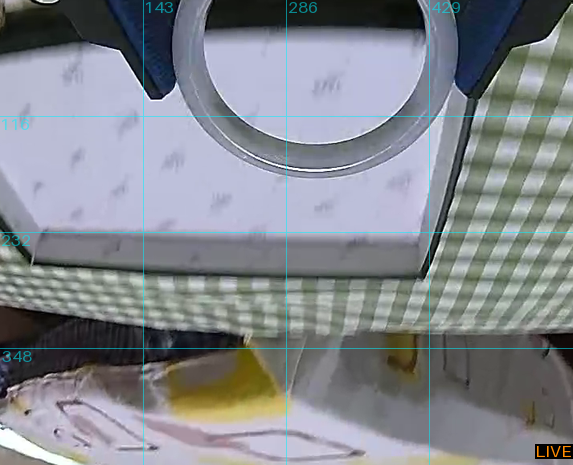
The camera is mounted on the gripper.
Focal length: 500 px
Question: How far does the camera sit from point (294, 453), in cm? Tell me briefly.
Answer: Point (294, 453) sits about 81.9 centimetres away.

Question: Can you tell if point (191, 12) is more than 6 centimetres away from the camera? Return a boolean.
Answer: true

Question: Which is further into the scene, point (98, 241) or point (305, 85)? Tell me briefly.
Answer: Point (98, 241) sits farther back.

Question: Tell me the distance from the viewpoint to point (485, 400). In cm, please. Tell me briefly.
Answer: Close to 87.8 centimetres.

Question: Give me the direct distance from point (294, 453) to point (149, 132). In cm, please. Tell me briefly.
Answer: Estimated: 69.5 centimetres.

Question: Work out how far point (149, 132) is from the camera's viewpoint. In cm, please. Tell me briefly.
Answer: The camera is 30.3 centimetres from point (149, 132).

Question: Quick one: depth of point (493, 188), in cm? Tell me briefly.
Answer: I'd say 32.2 centimetres.

